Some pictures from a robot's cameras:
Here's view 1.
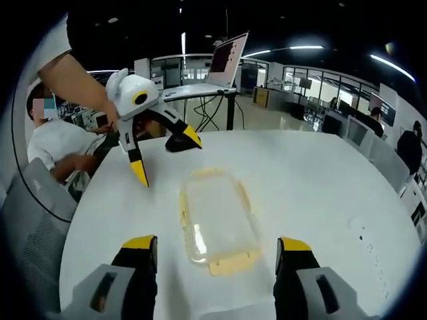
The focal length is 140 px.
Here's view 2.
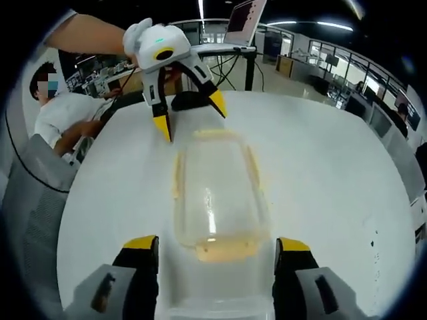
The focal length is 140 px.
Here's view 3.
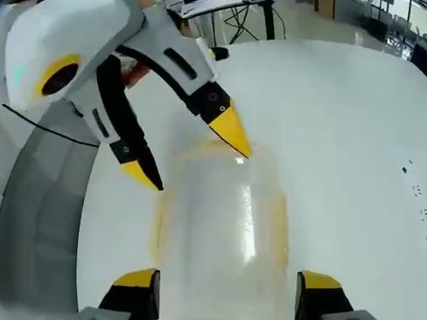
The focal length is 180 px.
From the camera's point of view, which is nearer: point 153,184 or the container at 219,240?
point 153,184
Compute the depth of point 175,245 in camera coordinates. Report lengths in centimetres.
21.3 centimetres
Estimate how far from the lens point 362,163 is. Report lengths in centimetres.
20.8 centimetres
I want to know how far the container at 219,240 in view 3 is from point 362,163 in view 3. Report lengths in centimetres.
23.5 centimetres
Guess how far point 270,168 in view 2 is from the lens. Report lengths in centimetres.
20.5 centimetres
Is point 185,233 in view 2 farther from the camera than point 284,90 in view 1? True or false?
false
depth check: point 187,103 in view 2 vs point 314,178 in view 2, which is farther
point 187,103 in view 2
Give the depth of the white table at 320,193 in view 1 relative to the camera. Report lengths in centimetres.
25.1 centimetres
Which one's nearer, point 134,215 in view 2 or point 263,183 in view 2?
point 134,215 in view 2
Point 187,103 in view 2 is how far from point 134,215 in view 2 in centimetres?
27.0 centimetres
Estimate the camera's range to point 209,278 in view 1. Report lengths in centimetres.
13.9 centimetres
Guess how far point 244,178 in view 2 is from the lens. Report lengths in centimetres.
19.3 centimetres
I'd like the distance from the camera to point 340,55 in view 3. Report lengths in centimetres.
38.0 centimetres
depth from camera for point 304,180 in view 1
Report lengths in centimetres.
28.6 centimetres
